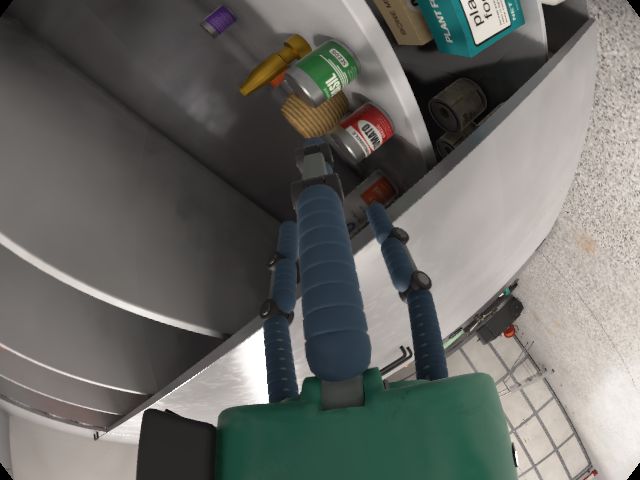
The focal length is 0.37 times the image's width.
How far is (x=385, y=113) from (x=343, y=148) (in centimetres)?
6.3

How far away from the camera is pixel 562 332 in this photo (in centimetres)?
144.2

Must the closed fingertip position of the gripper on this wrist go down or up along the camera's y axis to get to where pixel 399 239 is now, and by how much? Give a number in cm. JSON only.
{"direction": "down", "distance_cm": 2.5}

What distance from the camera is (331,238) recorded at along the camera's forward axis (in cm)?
6.4

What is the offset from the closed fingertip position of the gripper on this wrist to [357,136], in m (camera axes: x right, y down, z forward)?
(0.033, -0.081, 0.051)

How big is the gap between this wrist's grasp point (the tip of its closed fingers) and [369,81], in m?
0.136

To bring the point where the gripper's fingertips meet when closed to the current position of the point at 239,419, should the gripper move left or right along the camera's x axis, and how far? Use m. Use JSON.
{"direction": "left", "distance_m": 0.025}

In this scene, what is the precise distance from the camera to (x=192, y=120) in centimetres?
54.7

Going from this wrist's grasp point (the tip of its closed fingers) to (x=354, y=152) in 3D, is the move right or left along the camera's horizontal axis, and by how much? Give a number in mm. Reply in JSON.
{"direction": "right", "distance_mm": 30}

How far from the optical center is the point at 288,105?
10.84 inches

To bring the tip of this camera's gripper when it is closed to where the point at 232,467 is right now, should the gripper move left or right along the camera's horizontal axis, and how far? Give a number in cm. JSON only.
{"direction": "left", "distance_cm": 2.6}

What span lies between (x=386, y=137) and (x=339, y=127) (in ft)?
0.175

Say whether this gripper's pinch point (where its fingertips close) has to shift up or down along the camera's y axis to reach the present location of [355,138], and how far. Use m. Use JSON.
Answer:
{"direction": "up", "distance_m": 0.079}

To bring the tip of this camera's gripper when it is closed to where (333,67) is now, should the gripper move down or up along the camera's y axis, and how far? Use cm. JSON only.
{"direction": "up", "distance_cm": 12.4}

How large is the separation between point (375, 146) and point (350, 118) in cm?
4.1

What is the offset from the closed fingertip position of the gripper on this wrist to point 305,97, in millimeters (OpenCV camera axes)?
(-20, -108, 18)

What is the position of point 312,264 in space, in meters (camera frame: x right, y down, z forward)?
(-0.002, 0.006, 0.060)

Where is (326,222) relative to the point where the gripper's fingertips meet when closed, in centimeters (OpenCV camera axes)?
(-0.4, 2.1, -10.7)

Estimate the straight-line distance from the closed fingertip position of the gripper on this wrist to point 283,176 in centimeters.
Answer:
66.6

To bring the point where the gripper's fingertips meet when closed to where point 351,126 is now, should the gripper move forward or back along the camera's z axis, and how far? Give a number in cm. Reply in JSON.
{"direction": "forward", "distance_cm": 5.1}
